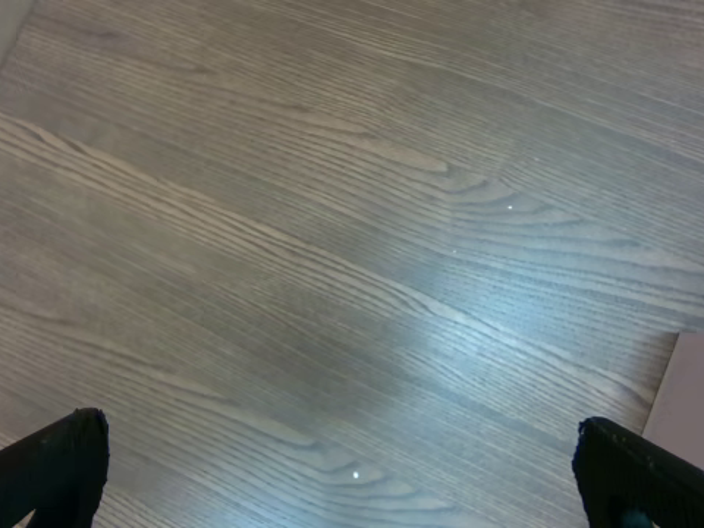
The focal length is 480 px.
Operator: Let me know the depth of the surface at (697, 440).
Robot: 13.7 inches.
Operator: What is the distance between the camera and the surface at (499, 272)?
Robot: 17.3 inches.
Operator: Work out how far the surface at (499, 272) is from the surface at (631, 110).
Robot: 7.9 inches.
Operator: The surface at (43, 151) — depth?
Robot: 19.3 inches.
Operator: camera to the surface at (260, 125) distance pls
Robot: 18.7 inches.
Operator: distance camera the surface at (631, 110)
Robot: 17.7 inches.
